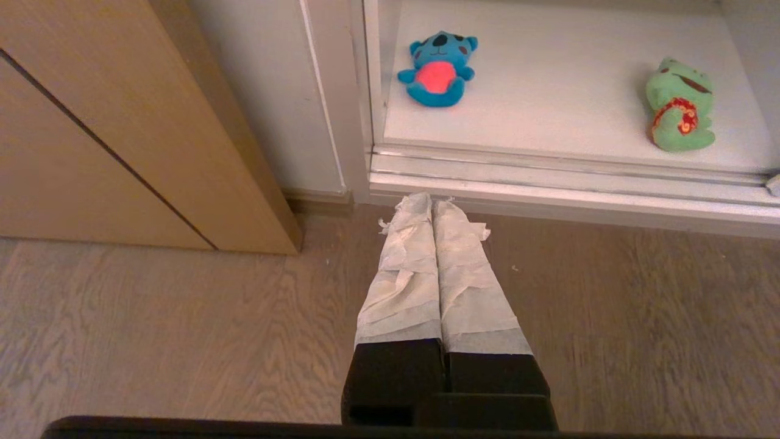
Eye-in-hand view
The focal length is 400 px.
> With x set to the blue bear toy's center column, would img[:, :x] contain the green frog's center?
no
> Which side of the green frog, right or left in the image, would need padding to protect it from a sideways knock against the blue bear toy?
left
